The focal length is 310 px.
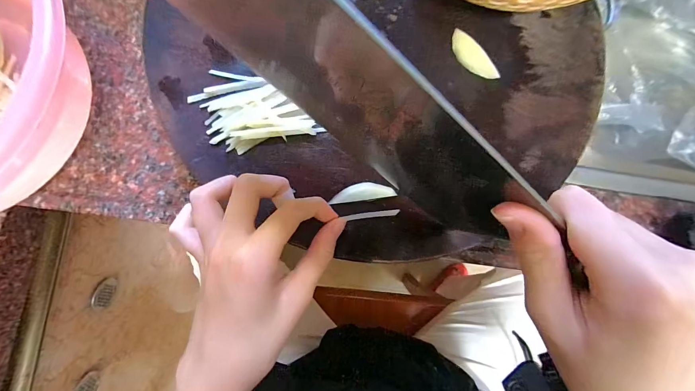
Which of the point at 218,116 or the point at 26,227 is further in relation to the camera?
the point at 26,227

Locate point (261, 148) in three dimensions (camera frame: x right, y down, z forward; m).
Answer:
(-0.060, -0.033, 0.214)

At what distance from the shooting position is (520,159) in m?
0.225

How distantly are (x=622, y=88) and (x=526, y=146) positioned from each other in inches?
10.23

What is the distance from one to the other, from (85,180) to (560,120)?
1.225 ft

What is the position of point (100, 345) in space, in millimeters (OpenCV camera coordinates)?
(-310, 188, 384)

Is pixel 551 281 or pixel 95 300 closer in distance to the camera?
pixel 551 281

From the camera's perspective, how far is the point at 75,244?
1.096ft

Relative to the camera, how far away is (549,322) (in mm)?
124

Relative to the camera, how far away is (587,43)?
0.244m

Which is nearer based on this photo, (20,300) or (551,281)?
(551,281)

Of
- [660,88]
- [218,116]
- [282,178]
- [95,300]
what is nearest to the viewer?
[282,178]

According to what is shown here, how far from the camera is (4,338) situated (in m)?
0.248

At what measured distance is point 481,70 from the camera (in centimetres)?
23.1

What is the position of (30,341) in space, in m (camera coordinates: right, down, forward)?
(-0.303, 0.140, 0.293)

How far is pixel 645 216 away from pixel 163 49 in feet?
1.367

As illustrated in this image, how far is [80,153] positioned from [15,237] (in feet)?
0.275

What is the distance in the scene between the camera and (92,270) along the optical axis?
0.363 metres

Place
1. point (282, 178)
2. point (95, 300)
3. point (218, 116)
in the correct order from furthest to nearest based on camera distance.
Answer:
point (95, 300)
point (218, 116)
point (282, 178)

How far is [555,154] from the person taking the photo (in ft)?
0.739

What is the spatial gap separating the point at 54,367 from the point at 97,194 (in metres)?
0.227

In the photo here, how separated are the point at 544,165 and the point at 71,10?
41.1 cm

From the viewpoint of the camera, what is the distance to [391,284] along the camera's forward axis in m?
0.960
